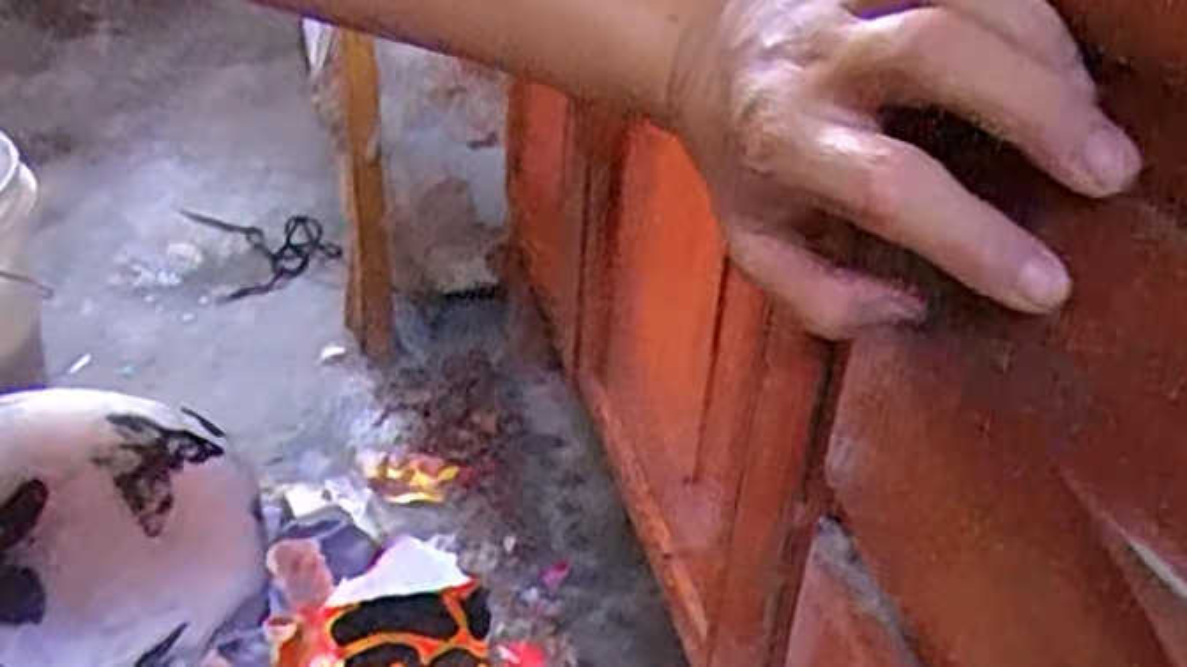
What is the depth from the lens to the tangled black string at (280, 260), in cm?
129.0
